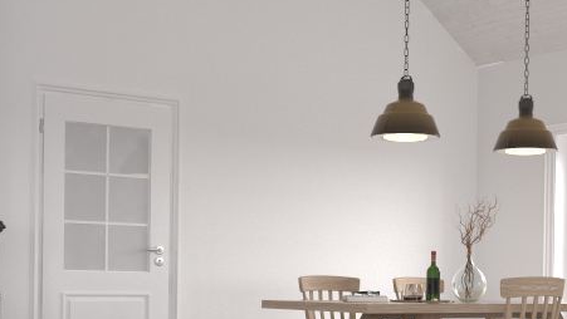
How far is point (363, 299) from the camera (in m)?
6.31
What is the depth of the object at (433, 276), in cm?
659.6
